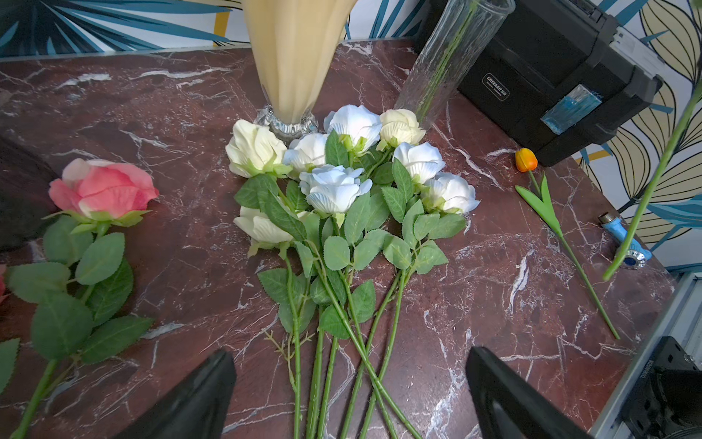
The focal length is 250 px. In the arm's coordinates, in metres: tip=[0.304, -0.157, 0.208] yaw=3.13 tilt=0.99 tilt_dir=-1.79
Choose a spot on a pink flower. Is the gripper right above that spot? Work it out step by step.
Pink flower: pixel (96, 185)
Where the gripper would land: (298, 358)
Offset right in the picture ≈ -0.206 m
Offset up in the picture ≈ 0.137 m
Picture right, in the arm's axes = (cos(yaw), sin(yaw)) = (cos(3.13), sin(3.13)) = (-1.000, 0.012)
Picture up, in the arm's axes = (-sin(yaw), cos(yaw)) = (-0.012, -1.000)
Move = offset right × picture right + offset up × picture up = -0.206 × (-1.000, 0.012) + 0.137 × (-0.012, -1.000) = (0.204, -0.139) m
Target = tip + move = (0.304, -0.157) + (0.204, -0.139) = (0.508, -0.296) m
Length of the move = √(0.204² + (-0.139)²) = 0.247 m
Lined up (within 0.02 m)? 0.247 ≥ 0.02, so no
